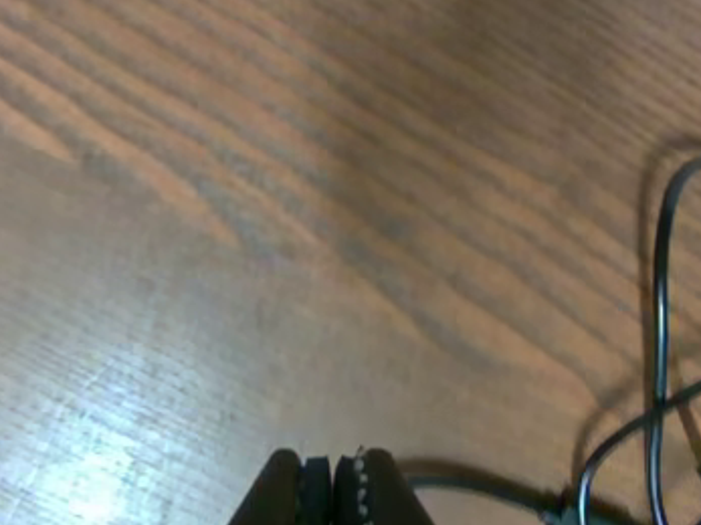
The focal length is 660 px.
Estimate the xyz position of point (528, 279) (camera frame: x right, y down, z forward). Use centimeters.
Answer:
(6.3, 0.6, 23.6)

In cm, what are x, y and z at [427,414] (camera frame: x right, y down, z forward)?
(2.7, 5.4, 23.4)

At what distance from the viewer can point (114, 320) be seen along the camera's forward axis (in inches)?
8.70

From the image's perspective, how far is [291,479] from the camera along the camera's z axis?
0.082m

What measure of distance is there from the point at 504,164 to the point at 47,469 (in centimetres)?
19.0

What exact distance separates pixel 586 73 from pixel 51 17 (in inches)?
7.32

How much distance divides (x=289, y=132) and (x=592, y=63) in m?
0.111

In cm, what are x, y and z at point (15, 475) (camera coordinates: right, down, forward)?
(-11.4, 7.3, 22.0)

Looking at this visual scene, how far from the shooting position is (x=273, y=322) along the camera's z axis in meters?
0.227

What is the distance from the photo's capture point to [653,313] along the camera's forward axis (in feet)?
0.793

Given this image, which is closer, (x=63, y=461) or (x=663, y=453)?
(x=63, y=461)

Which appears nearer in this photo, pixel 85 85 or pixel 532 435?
pixel 85 85

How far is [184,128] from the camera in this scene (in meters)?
0.221

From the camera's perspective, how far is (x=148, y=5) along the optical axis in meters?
0.218

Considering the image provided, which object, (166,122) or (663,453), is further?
(663,453)

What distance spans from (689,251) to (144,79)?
0.667 feet

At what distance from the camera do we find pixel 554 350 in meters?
0.238

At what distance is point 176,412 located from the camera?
225 mm

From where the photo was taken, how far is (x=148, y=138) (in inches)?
8.64

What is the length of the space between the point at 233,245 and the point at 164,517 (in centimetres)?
9.8

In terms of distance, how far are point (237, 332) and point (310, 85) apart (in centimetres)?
8.8
